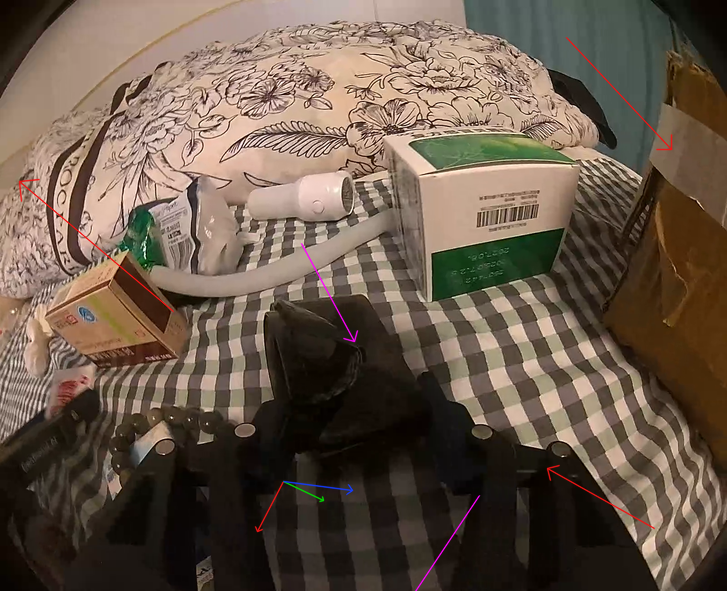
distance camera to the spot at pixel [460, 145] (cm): 11
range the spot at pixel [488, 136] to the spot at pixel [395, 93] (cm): 20
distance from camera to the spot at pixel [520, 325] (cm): 13
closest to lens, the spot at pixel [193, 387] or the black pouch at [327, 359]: black pouch at [327, 359]
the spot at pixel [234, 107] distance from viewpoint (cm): 23
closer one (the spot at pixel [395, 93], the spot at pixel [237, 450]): spot at pixel [237, 450]
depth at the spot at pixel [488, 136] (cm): 12
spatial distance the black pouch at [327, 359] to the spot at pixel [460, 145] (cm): 11
